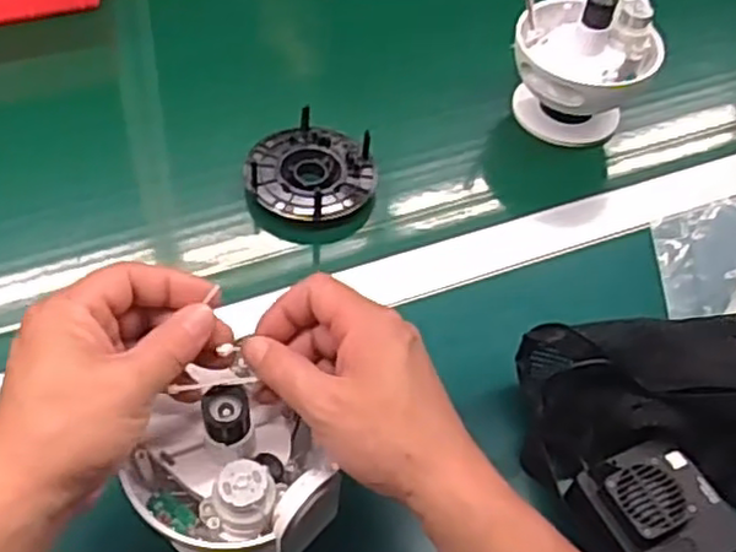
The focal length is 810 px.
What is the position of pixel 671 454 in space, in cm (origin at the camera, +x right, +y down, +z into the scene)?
(18.1, 10.7, 48.9)

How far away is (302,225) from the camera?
618 mm

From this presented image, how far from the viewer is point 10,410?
0.333 meters

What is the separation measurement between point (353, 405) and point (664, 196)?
469 mm

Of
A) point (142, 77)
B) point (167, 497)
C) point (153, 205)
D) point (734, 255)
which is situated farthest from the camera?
point (153, 205)

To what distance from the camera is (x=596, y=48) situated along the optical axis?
0.664 metres

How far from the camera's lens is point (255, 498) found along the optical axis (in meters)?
0.381

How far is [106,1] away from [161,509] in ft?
1.922

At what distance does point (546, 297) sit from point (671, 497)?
0.578 ft

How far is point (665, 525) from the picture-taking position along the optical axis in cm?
44.6

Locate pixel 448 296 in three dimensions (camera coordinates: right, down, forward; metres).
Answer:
(0.058, 0.016, 0.599)

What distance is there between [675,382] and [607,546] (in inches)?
4.06

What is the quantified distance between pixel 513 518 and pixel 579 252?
0.305m

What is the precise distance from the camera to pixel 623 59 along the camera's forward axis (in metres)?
0.665

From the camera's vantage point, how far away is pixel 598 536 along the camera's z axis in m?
0.465

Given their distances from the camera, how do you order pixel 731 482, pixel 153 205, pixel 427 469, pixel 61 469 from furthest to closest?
pixel 153 205 > pixel 731 482 > pixel 427 469 > pixel 61 469

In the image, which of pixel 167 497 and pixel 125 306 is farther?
pixel 167 497

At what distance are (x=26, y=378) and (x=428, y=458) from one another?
178mm

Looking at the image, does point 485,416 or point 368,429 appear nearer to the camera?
point 368,429

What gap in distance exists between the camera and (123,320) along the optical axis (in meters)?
0.388

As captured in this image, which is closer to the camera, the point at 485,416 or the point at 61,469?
the point at 61,469

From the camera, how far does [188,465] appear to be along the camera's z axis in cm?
42.0

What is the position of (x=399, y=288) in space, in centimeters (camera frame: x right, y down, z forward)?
(2.2, 1.0, 60.2)
